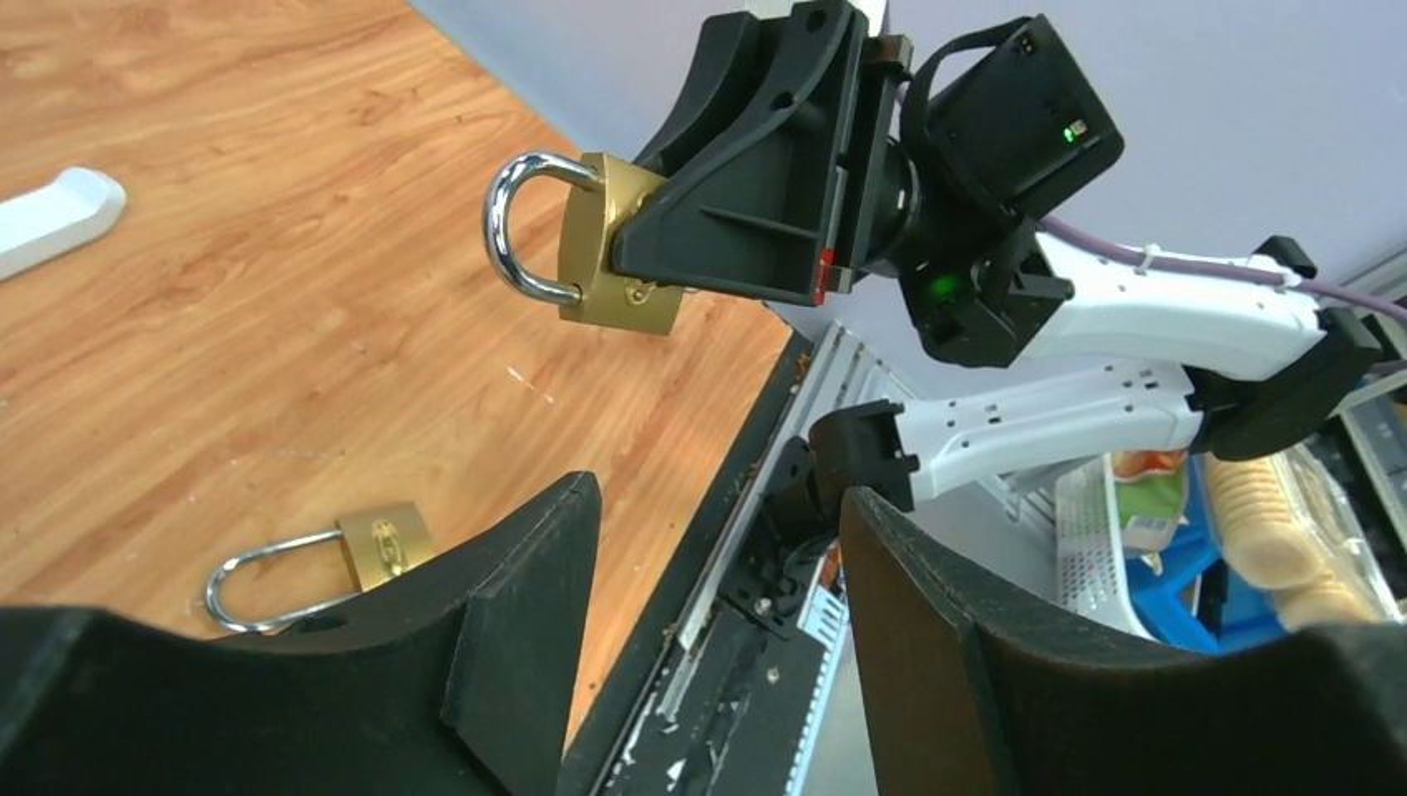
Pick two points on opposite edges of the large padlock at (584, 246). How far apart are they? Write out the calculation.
Actual span ≈ 4.7 cm
Edge pixels: (574, 320), (598, 153)
Span in pixels = √((598 - 574)² + (320 - 153)²) = 169 px
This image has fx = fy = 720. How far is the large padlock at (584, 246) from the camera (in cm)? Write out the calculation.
Distance from the camera = focal length × actual span / span in pixels = 720 × 4.7 / 169 = 20.0 cm
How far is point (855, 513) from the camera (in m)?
0.13
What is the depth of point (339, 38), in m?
0.64
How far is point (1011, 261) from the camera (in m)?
0.32
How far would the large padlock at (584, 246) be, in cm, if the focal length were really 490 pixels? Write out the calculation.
Distance from the camera = focal length × actual span / span in pixels = 490 × 4.7 / 169 = 13.6 cm
